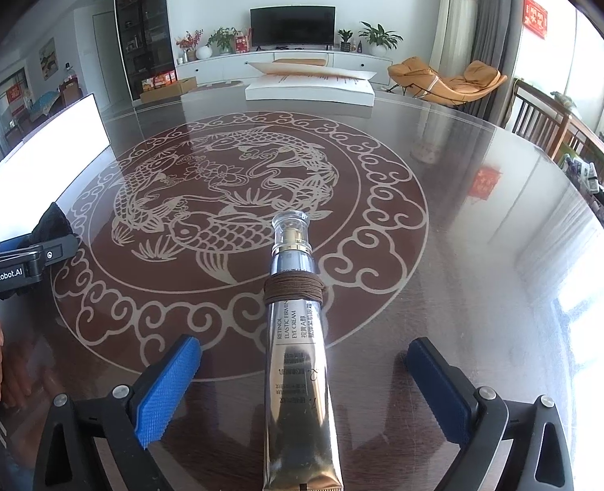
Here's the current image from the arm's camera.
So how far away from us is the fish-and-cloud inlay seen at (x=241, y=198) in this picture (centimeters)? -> approx. 18.8 cm
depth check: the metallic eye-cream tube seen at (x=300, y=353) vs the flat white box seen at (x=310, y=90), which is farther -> the flat white box
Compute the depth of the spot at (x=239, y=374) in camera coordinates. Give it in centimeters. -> approx. 10.5 cm
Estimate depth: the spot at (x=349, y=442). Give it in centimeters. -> approx. 8.4 cm
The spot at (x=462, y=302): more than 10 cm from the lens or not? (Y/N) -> Y
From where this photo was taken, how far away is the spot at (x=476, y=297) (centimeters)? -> approx. 13.1 cm
